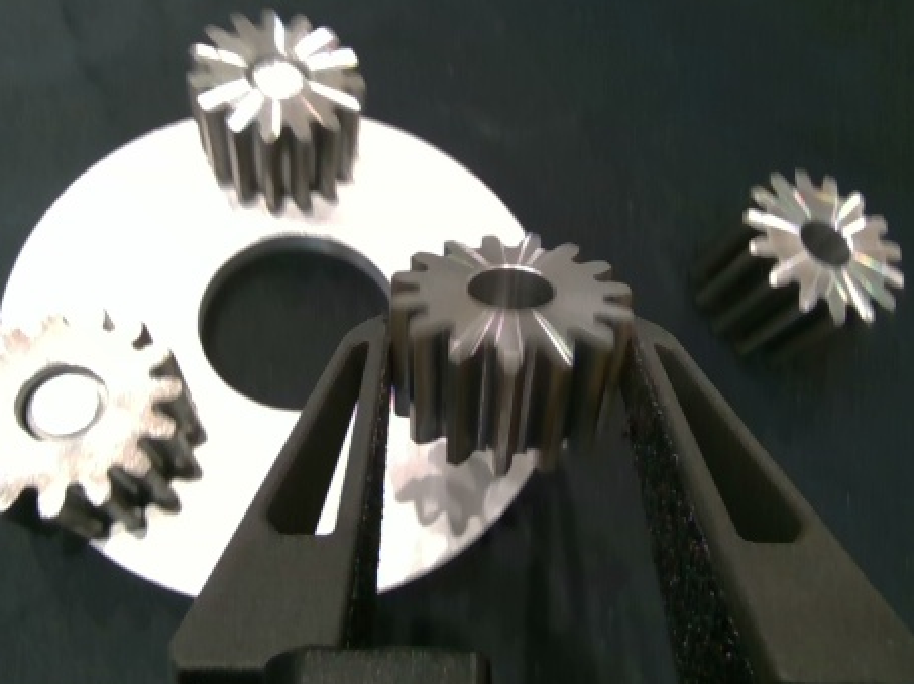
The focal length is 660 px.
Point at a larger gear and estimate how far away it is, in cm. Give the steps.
Pixel: (806, 255)
Opposite edges: (715, 327), (868, 216)
Size in pixels = √((868 - 715)² + (327 - 216)²) = 189 px
Actual size ≈ 5.4 cm
Distance = focal length × actual size / size in pixels = 660 × 5.4 / 189 = 18.9 cm
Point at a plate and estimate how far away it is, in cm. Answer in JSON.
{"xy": [107, 220], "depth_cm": 16.4}
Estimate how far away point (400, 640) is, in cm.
14.7
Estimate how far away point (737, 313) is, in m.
0.189
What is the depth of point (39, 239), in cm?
15.9
